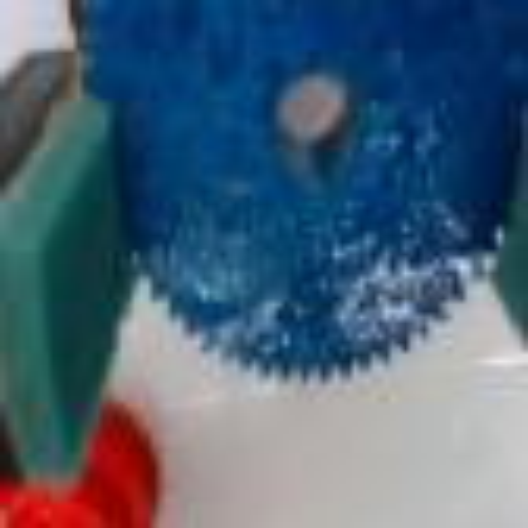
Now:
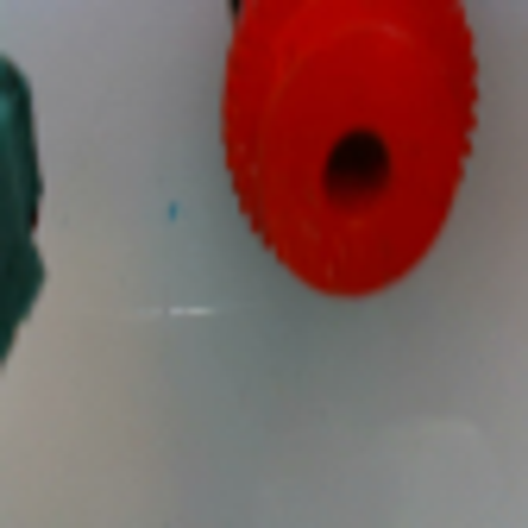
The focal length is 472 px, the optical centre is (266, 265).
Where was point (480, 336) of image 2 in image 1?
out of view
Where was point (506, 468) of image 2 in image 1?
out of view
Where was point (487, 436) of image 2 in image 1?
out of view
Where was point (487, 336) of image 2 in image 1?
out of view
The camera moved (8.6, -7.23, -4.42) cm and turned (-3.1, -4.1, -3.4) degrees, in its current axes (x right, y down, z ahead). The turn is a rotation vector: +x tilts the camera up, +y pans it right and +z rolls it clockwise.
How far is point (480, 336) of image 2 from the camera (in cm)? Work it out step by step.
In image 1: out of view, so can't triangulate
Estimated depth ≈ 33.3 cm
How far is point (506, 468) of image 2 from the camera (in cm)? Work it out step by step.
In image 1: out of view, so can't triangulate
Estimated depth ≈ 36.4 cm
